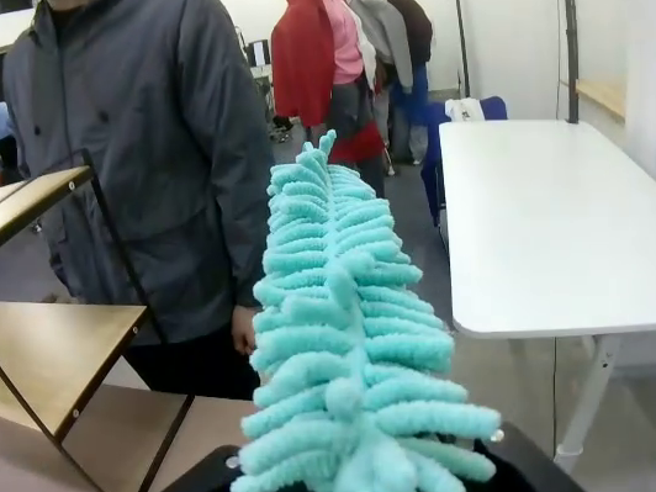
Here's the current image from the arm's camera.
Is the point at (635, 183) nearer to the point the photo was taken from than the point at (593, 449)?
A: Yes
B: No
A
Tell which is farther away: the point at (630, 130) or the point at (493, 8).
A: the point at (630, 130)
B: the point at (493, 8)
B
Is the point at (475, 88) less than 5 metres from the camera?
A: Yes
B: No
A
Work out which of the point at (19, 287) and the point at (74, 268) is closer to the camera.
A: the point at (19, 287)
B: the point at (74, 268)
B
